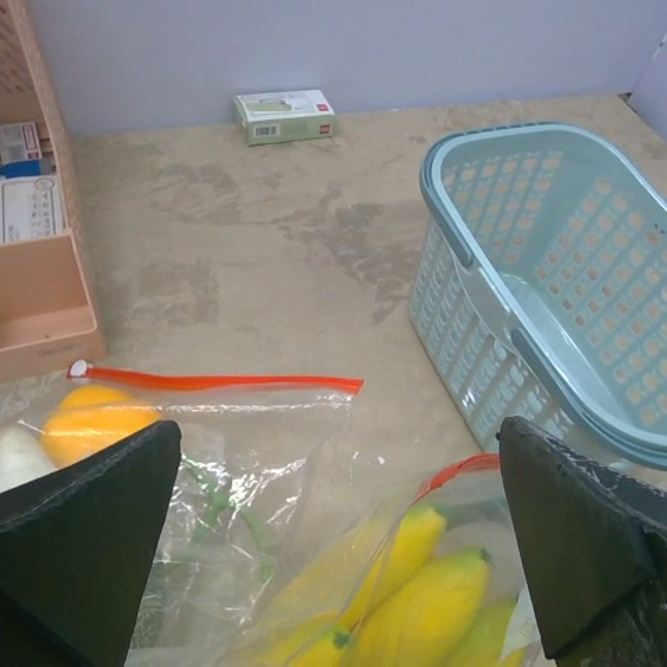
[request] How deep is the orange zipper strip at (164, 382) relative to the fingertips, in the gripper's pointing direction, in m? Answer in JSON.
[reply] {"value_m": 0.191}
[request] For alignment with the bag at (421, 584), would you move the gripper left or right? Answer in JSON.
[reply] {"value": "right"}
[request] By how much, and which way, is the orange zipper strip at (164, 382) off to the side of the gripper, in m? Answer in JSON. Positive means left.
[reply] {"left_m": 0.158}
